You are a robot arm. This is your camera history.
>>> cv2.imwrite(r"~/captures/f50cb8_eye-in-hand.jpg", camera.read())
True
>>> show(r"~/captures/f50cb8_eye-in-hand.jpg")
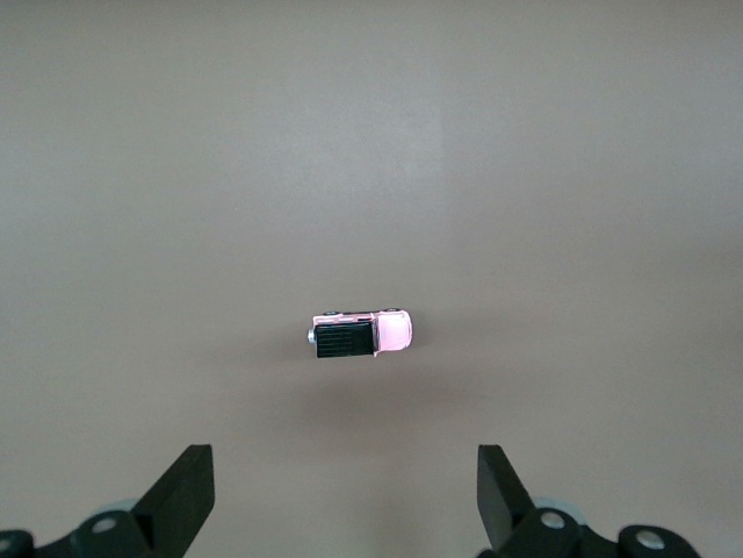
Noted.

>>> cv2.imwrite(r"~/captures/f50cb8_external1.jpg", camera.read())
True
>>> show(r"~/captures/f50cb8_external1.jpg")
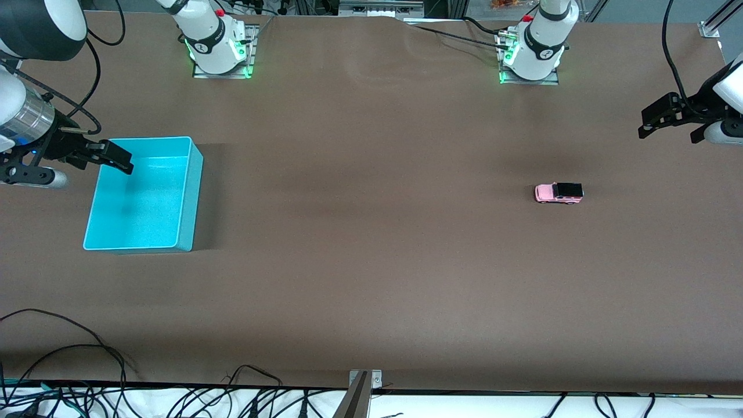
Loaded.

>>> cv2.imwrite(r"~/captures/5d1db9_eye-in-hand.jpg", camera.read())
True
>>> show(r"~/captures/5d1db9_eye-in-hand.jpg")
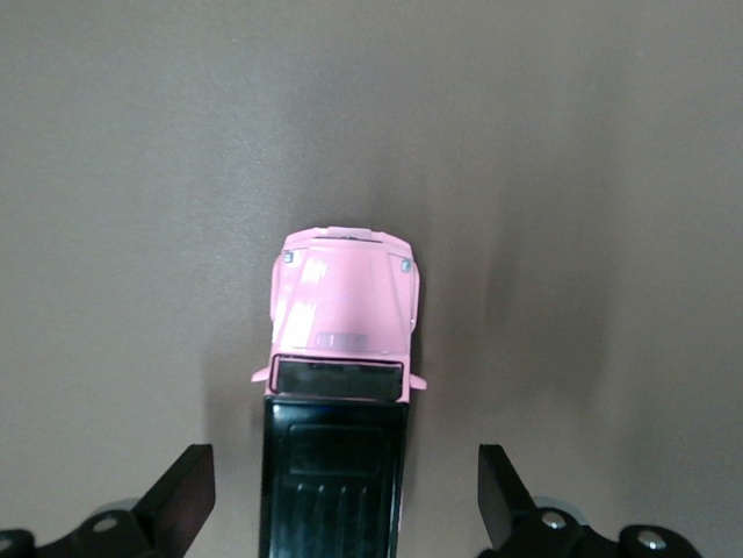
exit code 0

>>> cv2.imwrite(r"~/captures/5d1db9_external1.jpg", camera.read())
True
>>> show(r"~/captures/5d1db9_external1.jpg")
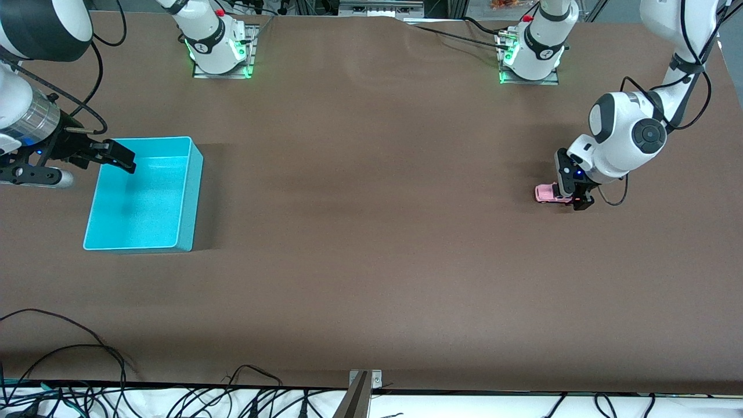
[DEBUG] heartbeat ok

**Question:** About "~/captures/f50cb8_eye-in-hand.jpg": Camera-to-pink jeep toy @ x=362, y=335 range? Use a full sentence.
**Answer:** The estimated depth of the pink jeep toy @ x=362, y=335 from the camera is 22.0 inches.

